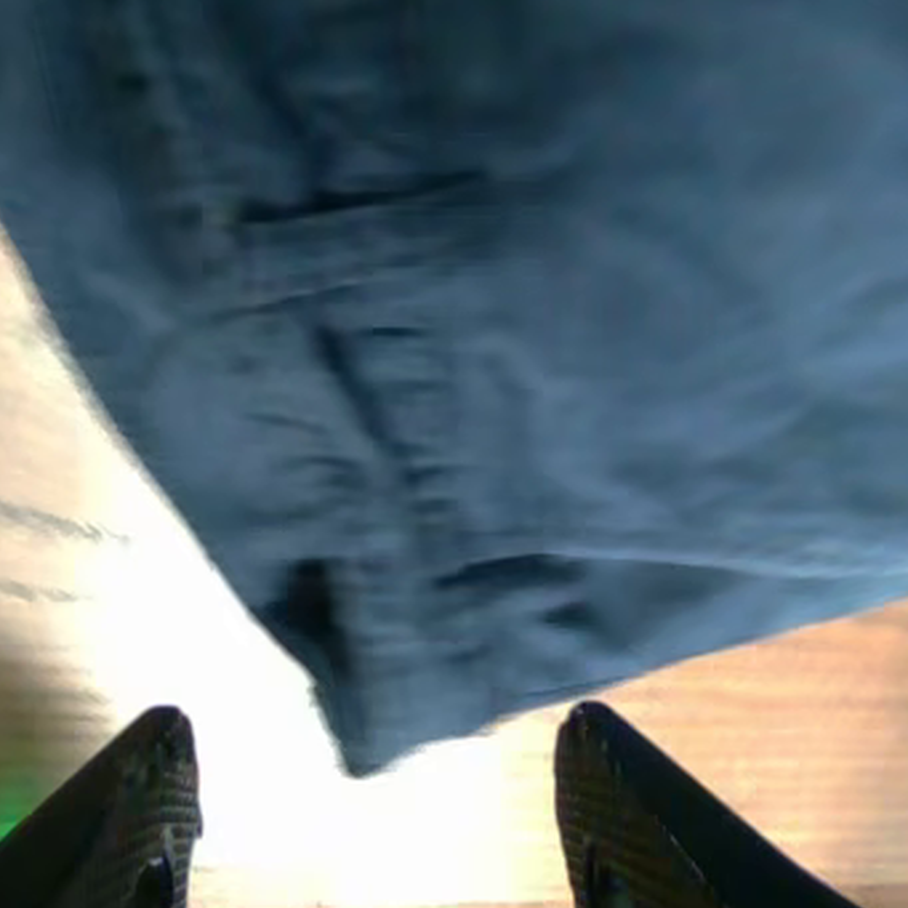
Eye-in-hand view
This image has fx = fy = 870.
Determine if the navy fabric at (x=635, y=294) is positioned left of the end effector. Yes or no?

no

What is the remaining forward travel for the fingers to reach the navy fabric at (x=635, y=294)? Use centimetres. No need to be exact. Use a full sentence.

The along-axis distance from the fingertips to the navy fabric at (x=635, y=294) works out to 9 centimetres.

